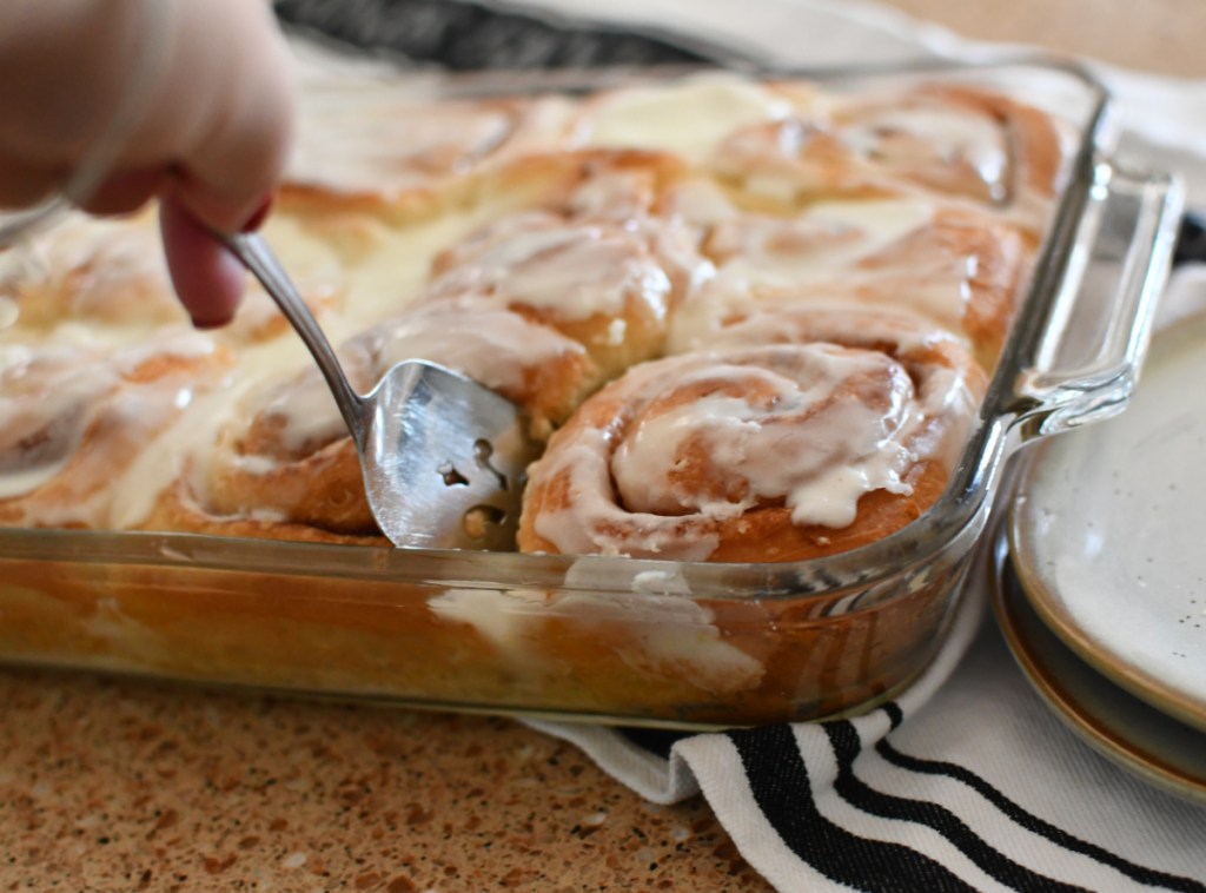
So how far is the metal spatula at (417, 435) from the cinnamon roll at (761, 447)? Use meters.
approx. 0.068 meters
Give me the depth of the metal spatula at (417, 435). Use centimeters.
approx. 36.6 centimeters
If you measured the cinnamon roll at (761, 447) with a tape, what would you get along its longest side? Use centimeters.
approx. 8.7 centimeters
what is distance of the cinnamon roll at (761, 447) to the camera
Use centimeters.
approx. 34.6 centimeters
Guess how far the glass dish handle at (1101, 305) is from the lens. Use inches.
approx. 16.4 inches
